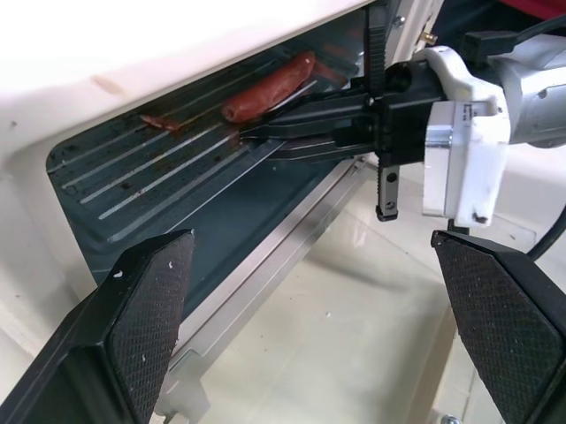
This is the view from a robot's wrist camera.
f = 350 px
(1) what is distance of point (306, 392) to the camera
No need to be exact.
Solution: Approx. 21cm
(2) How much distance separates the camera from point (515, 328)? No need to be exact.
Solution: Approx. 7cm
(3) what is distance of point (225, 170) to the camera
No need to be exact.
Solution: Approx. 20cm
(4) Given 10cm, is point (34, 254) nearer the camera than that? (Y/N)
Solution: Y
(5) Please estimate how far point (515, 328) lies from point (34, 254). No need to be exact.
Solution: Approx. 10cm
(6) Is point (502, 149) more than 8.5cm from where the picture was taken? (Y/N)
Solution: Y
